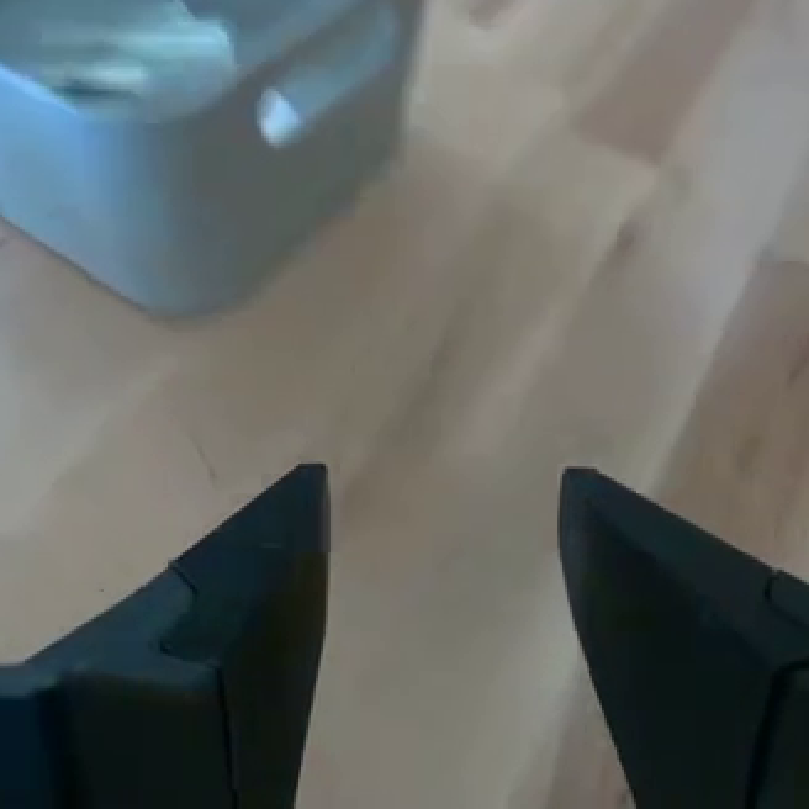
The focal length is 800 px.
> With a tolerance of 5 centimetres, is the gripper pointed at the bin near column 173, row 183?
nope
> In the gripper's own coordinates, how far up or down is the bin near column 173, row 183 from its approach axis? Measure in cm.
up 3
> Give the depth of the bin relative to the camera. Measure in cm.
19
